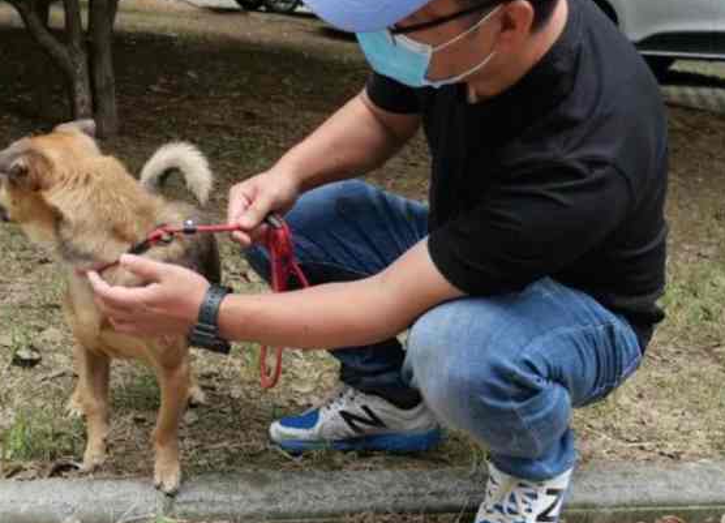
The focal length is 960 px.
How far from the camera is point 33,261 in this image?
3.92 m

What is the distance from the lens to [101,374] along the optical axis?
8.73ft

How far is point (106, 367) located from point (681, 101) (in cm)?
839

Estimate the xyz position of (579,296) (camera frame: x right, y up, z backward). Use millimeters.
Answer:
(500, -81, -2232)

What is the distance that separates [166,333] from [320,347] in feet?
1.12

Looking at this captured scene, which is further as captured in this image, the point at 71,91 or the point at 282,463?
the point at 71,91

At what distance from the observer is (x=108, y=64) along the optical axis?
5679 mm

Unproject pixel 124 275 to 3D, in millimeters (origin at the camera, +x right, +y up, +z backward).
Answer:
(-570, -34, -2302)

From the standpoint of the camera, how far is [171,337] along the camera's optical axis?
2.27m

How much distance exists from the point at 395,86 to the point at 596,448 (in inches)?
50.8

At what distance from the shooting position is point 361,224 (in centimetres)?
271

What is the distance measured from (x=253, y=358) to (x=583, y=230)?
171 cm

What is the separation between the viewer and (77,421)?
2.84 metres

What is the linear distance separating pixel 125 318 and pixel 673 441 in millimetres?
1832

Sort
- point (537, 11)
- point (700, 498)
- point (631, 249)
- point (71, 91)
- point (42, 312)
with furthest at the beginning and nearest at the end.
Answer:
point (71, 91) > point (42, 312) > point (700, 498) > point (631, 249) > point (537, 11)

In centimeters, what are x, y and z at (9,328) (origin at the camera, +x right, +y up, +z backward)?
(-123, -23, -335)

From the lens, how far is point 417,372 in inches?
87.2

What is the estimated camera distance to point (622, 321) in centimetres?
229

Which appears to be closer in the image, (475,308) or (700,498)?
(475,308)

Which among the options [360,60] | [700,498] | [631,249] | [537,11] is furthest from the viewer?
[360,60]

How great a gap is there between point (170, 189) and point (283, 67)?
4018mm

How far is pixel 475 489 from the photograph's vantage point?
2.62m
